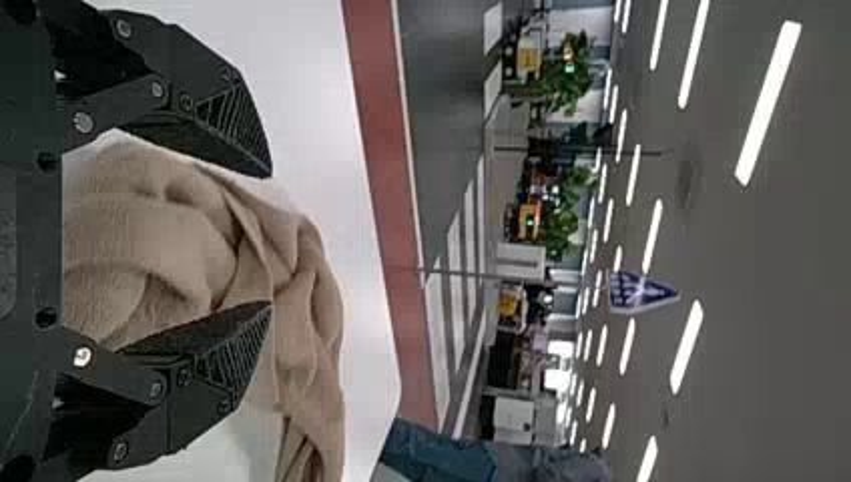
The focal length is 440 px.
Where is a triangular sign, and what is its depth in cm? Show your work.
Location: (641, 292)
Edges: (611, 291), (675, 291)
Apparent size = 675 - 611 = 64 px
Physical size ≈ 46.6 cm
Depth = focal length * physical size / apparent size = 440 * 46.6 / 64 = 320.4 cm
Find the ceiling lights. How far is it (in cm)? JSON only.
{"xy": [769, 99], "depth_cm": 335.0}
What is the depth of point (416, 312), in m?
3.860
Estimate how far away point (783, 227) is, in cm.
310.4
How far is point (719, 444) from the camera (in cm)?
394.6
